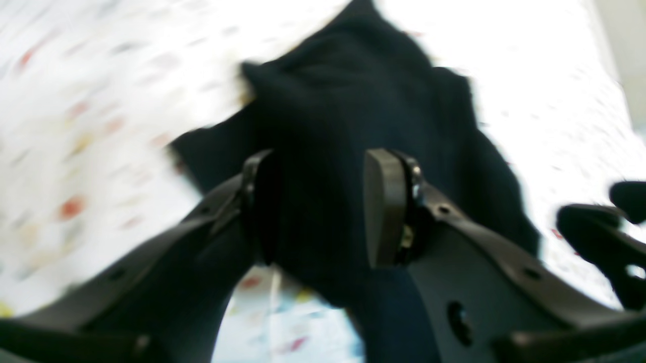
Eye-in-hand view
- the point at (272, 113) depth estimate: 0.202 m.
- camera-to-point at (520, 125) distance: 0.358 m.
- pixel of the speckled table: (75, 126)
